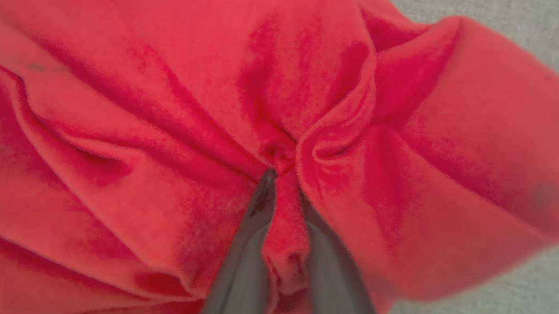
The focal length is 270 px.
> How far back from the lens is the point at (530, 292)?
About 100mm from the camera.
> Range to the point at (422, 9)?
109mm from the camera.
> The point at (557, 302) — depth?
About 98mm.
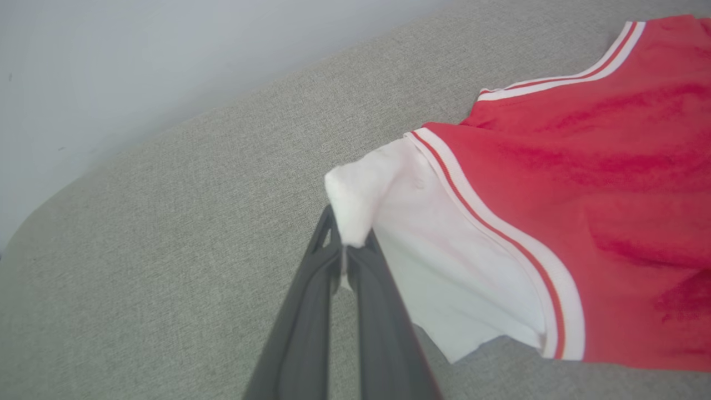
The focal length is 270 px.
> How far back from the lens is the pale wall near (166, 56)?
About 337mm from the camera.
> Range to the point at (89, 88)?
331mm from the camera.
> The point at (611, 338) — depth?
About 131mm.
